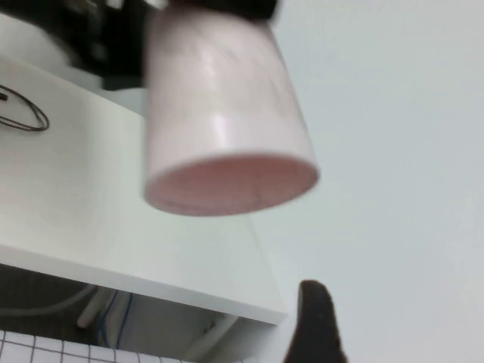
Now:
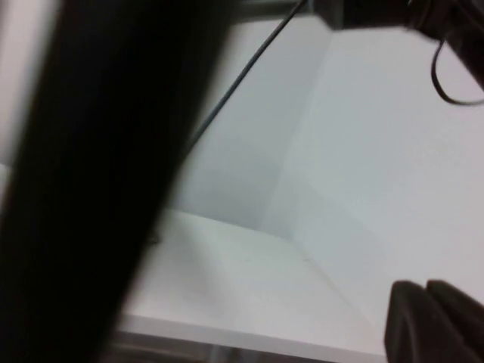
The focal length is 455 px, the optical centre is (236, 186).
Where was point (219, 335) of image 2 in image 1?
[79, 276]
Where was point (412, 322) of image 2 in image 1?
on the gripper
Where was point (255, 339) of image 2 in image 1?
[124, 285]
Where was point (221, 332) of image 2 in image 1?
[82, 273]
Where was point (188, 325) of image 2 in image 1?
[39, 261]
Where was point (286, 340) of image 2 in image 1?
[161, 291]
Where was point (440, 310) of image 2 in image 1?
on the gripper
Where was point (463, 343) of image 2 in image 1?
on the gripper
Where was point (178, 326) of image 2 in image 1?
[26, 260]
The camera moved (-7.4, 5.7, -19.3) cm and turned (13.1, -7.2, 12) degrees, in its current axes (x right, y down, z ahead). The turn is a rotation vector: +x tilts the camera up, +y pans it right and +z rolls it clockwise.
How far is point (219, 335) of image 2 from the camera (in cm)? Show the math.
Same point in image 1: (79, 276)
Lens distortion: small
Without the rotation = (79, 276) rotated by (-13.1, 7.2, -12) degrees = (164, 413)
Disparity in y = 413 - 335 = 78 px
Pixels from centre = 413 - 186 = 227 px
Depth = (focal length · move down - pixels from centre · move ahead) / disparity = (455 · 5.7 - 227 · (-19.3)) / 78 = (2593.5 - (-4381.1)) / 78 = 6974.6 / 78 = 89.4 cm
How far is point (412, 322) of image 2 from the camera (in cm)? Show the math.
Same point in image 1: it moves with the camera, so can't triangulate
Depth ≈ 9.2 cm
